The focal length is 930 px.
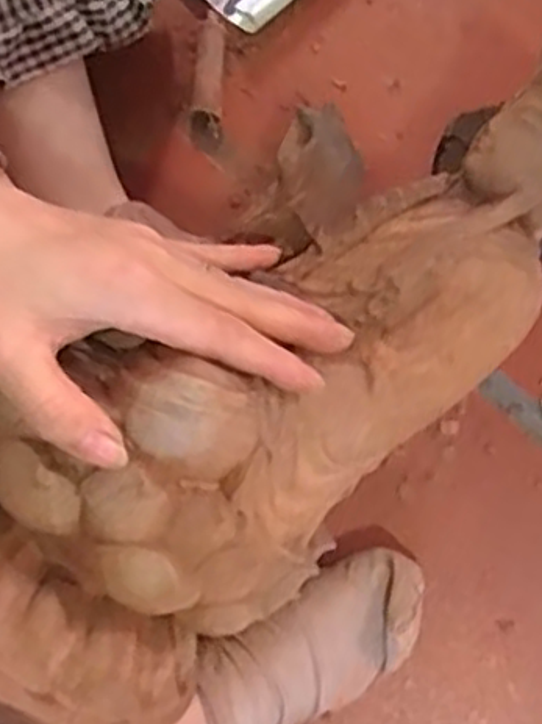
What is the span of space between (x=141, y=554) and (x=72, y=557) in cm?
4.9

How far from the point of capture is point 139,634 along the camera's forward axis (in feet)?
1.39

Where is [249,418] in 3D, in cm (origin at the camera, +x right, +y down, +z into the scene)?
(-0.8, 2.1, 35.4)

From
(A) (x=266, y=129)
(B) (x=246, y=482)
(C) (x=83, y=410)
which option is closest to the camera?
(C) (x=83, y=410)

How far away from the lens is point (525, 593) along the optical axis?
552 mm

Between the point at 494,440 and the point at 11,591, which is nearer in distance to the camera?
the point at 11,591

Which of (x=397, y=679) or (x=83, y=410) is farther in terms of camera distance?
(x=397, y=679)

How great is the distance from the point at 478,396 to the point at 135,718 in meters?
0.28

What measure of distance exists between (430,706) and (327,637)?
8.7cm

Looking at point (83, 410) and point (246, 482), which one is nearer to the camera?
point (83, 410)

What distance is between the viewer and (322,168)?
0.45 metres

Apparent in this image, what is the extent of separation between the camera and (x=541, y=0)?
616mm

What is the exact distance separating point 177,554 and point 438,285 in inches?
6.16

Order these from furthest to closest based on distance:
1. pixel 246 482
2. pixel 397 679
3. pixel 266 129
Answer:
pixel 266 129 → pixel 397 679 → pixel 246 482

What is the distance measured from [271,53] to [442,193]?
9.20 inches

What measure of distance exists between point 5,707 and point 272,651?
0.17 m

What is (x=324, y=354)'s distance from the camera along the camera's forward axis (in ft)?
1.28

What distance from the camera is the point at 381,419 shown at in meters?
0.39

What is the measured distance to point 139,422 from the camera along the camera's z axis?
0.35 meters

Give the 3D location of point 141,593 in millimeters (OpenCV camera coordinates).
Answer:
(-49, 88, 364)

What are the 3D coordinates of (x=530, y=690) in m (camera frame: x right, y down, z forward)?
(0.150, 0.189, 0.541)

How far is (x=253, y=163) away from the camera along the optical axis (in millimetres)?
603

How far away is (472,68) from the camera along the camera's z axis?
609 millimetres
